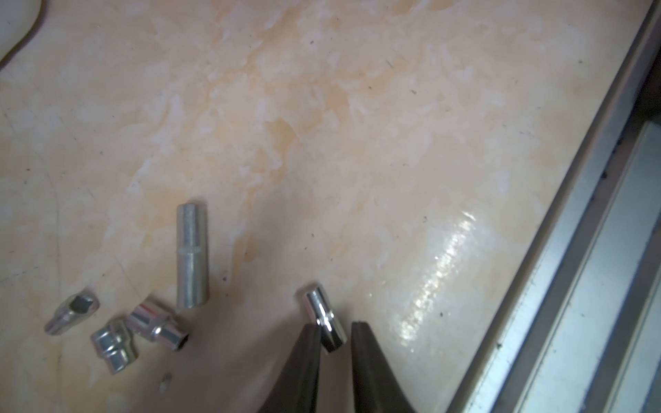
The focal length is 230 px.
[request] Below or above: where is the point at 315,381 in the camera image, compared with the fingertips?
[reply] below
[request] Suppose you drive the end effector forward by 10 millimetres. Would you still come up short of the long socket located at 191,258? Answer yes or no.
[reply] yes
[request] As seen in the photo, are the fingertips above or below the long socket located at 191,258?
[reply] below
